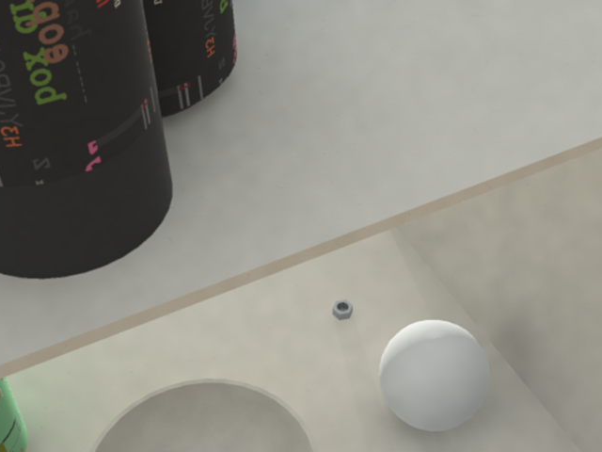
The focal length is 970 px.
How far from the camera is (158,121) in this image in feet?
1.038

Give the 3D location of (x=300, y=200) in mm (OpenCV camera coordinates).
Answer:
(0, -9, 338)

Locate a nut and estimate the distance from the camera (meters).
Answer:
[342, 305], 0.702 meters

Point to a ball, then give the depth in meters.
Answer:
(434,375), 0.581 meters

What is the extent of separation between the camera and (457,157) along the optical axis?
1.153 ft

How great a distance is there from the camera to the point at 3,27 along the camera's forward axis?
0.823 feet

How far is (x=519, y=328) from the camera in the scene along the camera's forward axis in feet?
2.070

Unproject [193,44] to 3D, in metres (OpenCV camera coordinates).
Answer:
(-0.039, -0.066, 0.354)

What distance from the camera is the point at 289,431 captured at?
58.6cm

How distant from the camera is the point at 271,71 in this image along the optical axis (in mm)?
394

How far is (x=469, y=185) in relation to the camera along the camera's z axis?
34.1 centimetres

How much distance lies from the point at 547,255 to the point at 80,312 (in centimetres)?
34.0

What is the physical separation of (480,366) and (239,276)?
0.316 m

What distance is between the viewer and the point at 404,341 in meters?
0.600

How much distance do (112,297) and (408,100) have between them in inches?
5.59

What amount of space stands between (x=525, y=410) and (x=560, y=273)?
0.119 metres
